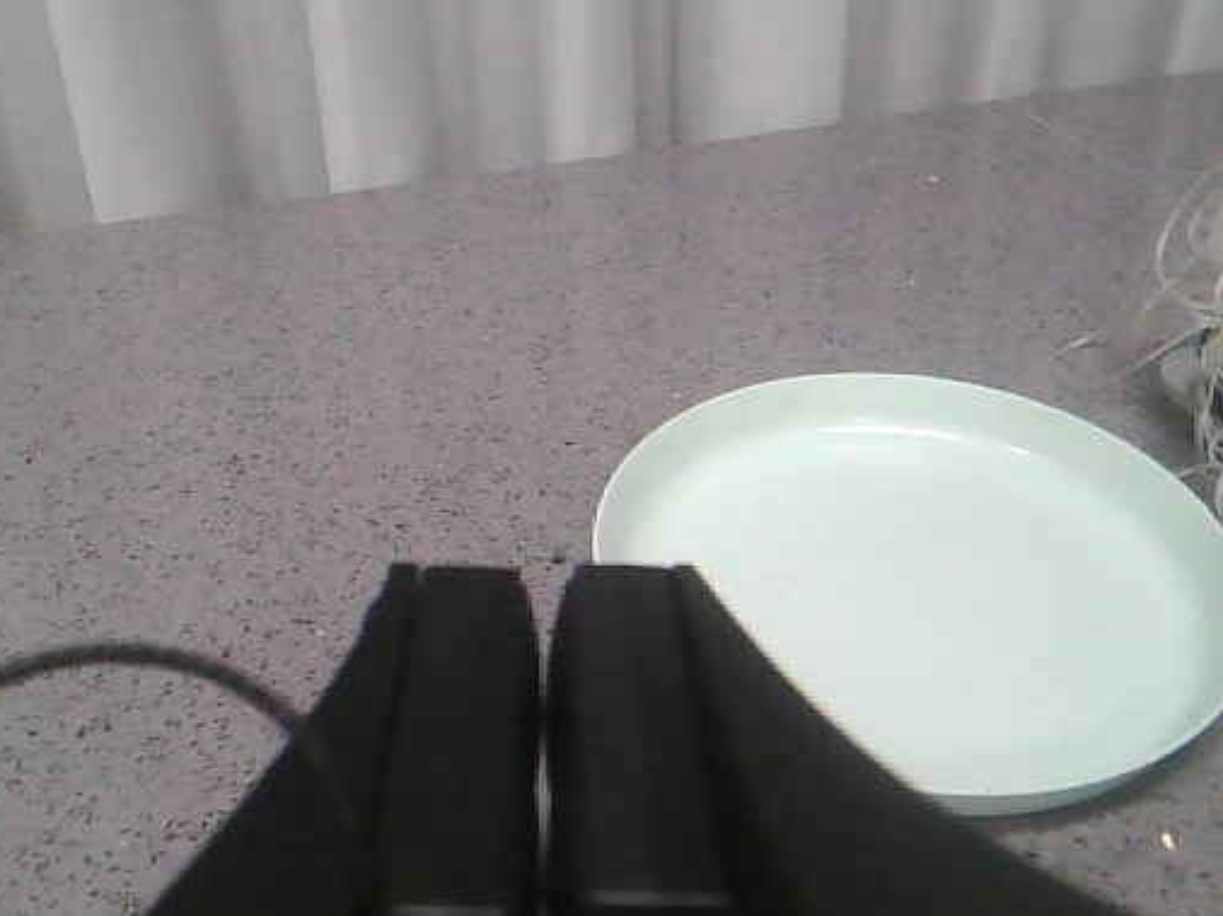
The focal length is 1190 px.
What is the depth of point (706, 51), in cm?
69.4
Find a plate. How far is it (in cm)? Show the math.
Location: (1011, 605)
Edges: (718, 396), (1192, 738)
Span in pixels = sqrt((1192 - 718)^2 + (738 - 396)^2) = 584 px
Actual span ≈ 18.1 cm
Distance from the camera = focal length * actual span / span in pixels = 1190 * 18.1 / 584 = 36.9 cm
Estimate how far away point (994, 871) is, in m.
0.070
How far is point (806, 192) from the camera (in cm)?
62.7
